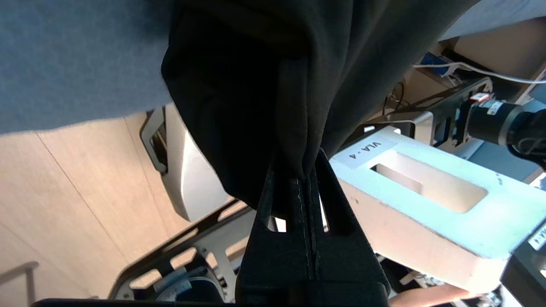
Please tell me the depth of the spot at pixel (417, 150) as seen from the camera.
~40.1 cm
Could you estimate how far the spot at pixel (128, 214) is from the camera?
~100.6 cm
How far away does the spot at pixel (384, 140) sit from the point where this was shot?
~43.3 cm
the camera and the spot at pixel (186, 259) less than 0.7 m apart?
Yes
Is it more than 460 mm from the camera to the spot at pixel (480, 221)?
No
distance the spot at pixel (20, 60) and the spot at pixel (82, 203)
~93.5 cm
